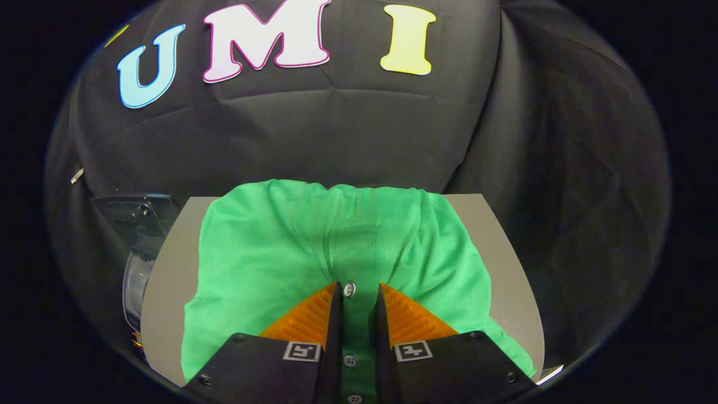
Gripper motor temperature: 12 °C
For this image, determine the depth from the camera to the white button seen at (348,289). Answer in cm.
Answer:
About 13.3 centimetres.
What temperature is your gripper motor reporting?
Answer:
12 °C
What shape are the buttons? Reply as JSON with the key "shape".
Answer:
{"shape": "round"}
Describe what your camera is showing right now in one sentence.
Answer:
My gripper is over a green button-up shirt lying on a grey table, with black cloth behind it and colorful letters at the top.
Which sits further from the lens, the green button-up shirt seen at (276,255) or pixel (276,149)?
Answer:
It's pixel (276,149).
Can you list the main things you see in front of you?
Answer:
shirt, table, letters, black cloth, gripper fingers
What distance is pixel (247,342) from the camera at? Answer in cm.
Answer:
Approximately 6.2 centimetres.
